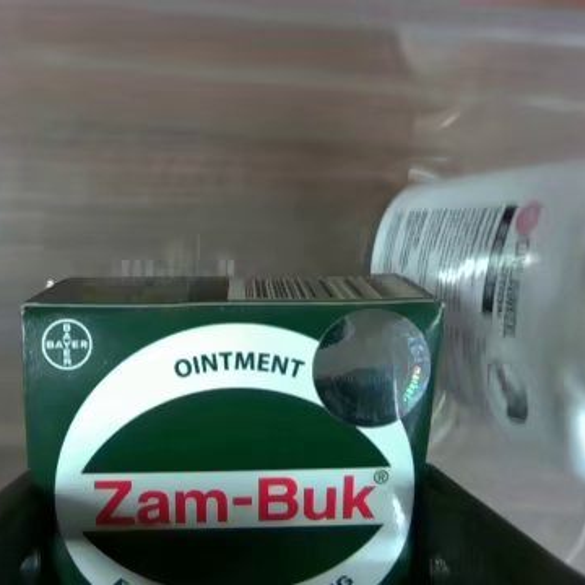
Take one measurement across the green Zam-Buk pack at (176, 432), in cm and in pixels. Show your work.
Physical size: about 6.1 cm
Opposite edges: (28, 434), (427, 429)
Size in pixels = sqrt((427 - 28)^2 + (434 - 429)^2) = 399 px
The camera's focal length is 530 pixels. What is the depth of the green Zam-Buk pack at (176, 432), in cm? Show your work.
Distance = focal length * physical size / size in pixels = 530 * 6.1 / 399 = 8.1 cm
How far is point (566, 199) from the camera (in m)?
0.099
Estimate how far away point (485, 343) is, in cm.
11.6
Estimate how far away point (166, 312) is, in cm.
7.6
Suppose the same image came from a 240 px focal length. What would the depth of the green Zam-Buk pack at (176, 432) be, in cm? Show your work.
Distance = focal length * physical size / size in pixels = 240 * 6.1 / 399 = 3.7 cm
